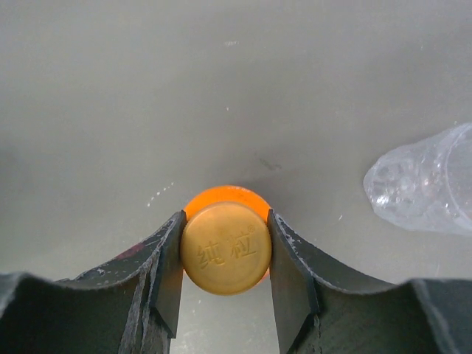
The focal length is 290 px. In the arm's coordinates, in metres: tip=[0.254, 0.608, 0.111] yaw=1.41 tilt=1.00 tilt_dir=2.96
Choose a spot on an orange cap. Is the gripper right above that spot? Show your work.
Orange cap: at (226, 248)
Going straight down, the gripper lands at: (228, 218)
Error right in the picture ~ -0.001 m
Error up in the picture ~ -0.012 m
Picture right, in the arm's axes = (cos(yaw), sin(yaw)) = (cos(1.41), sin(1.41)) = (0.160, 0.987)
Picture up, in the arm's axes = (-sin(yaw), cos(yaw)) = (-0.987, 0.160)
Move = error right * picture right + error up * picture up = -0.001 * (0.160, 0.987) + (-0.012) * (-0.987, 0.160) = (0.012, -0.003) m
Target = tip + move = (0.254, 0.608) + (0.012, -0.003) = (0.266, 0.605) m
Length of the move = sqrt(0.012**2 + (-0.003)**2) = 0.012 m
Lined up (within 0.02 m)? 0.012 < 0.02, so yes
